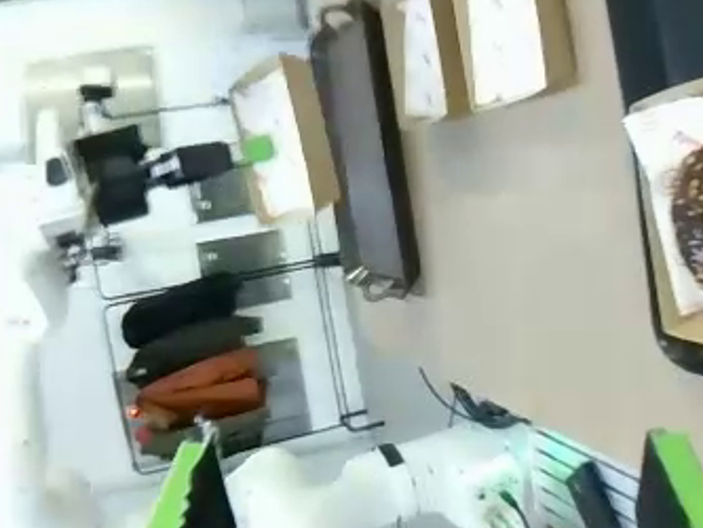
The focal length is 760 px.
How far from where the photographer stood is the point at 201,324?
4217 mm

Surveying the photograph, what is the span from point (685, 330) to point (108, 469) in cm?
438.9

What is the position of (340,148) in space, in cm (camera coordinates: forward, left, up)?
(115.9, 1.7, 17.5)

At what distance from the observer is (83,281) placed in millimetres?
4207

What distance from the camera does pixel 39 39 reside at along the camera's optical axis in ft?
13.68

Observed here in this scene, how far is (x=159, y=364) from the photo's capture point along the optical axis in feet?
13.67

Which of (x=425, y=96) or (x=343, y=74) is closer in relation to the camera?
(x=425, y=96)

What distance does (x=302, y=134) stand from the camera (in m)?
0.64

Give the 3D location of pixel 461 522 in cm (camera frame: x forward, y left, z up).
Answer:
(108.5, -15.8, -38.5)

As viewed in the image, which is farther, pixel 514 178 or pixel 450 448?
pixel 450 448

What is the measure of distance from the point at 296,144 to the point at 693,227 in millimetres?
353

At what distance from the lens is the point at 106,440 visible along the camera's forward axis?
14.112ft

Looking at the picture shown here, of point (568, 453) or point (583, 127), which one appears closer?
point (583, 127)

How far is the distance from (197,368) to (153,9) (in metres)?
2.13

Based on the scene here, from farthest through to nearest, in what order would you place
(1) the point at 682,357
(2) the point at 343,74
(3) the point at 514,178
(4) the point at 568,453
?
1. (2) the point at 343,74
2. (4) the point at 568,453
3. (3) the point at 514,178
4. (1) the point at 682,357

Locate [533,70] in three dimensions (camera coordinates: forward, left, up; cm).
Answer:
(58.6, -14.4, 15.4)

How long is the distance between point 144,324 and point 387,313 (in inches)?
130.11

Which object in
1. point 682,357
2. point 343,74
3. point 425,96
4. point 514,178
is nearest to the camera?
point 682,357

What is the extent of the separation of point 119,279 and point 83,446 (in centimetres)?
101.8

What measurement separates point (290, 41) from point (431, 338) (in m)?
3.93

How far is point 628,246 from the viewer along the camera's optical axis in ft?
1.72

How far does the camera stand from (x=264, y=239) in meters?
4.45

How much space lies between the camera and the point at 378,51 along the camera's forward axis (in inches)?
35.80
